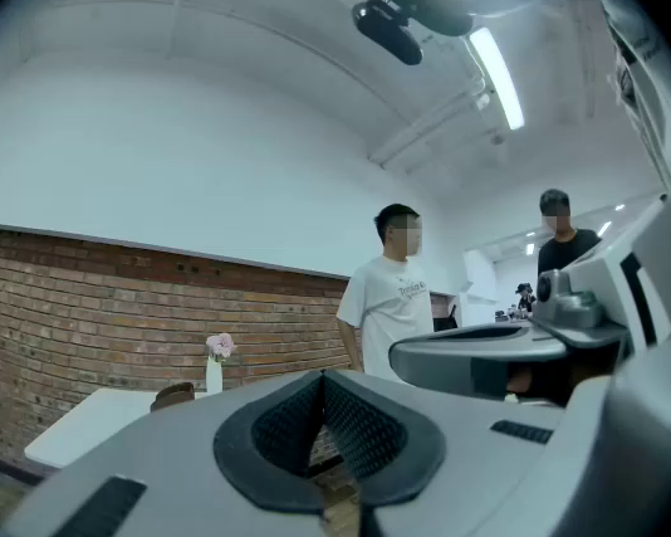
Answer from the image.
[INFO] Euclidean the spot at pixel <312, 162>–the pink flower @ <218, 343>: 129 cm.
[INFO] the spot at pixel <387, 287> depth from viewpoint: 81 cm.
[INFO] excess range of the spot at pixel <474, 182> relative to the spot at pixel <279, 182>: 152 cm.
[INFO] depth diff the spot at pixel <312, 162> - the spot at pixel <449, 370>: 121 cm.
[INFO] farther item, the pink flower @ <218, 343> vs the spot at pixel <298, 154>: The spot at pixel <298, 154>.
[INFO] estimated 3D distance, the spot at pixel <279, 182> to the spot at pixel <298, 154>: 34 cm.
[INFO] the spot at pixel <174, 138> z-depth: 70 cm.
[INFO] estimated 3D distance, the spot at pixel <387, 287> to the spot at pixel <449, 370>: 76 cm.
